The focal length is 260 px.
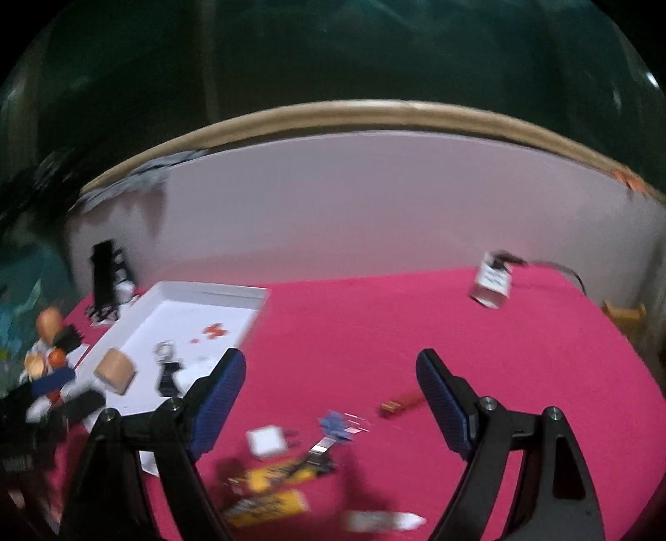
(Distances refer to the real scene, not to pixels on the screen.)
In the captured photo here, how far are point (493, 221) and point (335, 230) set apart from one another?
30.4 centimetres

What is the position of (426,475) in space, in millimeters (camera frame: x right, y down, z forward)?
(86, 173, 168)

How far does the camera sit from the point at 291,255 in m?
0.45

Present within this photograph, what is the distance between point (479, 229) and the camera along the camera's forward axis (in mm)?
419

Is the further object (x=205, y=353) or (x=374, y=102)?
(x=374, y=102)

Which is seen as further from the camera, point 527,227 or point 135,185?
point 527,227

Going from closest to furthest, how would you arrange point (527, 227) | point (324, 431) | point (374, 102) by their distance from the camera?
point (324, 431) → point (374, 102) → point (527, 227)

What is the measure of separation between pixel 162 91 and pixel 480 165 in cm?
75.9

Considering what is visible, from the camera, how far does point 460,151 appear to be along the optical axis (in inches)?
13.83

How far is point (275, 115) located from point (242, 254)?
0.832 feet

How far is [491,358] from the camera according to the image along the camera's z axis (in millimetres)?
268

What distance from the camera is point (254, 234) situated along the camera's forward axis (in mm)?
430

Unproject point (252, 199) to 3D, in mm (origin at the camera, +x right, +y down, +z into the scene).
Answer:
(-129, -137, 399)

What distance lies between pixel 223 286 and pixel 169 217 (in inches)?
7.14

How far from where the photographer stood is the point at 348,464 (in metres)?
0.19

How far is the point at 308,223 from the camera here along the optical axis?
0.42 m

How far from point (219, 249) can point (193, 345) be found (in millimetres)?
189

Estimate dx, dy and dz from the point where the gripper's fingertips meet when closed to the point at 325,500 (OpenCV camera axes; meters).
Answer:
(-0.006, 0.152, 0.031)

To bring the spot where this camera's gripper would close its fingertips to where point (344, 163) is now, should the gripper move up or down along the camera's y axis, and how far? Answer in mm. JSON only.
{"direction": "up", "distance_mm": 221}

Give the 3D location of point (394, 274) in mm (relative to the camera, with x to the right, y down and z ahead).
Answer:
(118, -12, 464)

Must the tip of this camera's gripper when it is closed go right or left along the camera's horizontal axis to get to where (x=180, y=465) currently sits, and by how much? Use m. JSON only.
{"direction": "left", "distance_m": 0.040}

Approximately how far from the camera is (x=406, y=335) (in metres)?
0.33

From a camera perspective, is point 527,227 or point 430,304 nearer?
point 430,304

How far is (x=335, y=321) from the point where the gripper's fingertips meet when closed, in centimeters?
24.2

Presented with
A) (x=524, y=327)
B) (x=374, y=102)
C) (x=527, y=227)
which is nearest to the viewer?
(x=524, y=327)

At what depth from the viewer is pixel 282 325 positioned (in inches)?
14.61

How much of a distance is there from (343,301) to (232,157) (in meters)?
0.30
